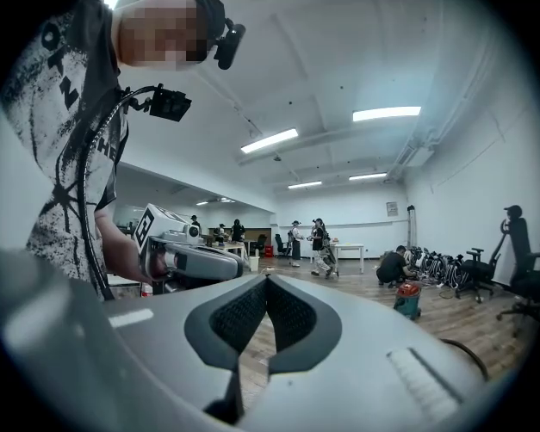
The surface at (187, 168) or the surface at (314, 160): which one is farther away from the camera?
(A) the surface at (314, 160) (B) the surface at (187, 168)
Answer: (A)
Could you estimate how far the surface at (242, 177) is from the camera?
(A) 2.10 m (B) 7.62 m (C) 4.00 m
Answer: (C)
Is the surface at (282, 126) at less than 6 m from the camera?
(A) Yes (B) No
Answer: (A)
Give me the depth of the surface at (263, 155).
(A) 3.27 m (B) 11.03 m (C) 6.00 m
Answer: (A)
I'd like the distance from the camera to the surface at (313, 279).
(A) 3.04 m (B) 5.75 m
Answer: (A)
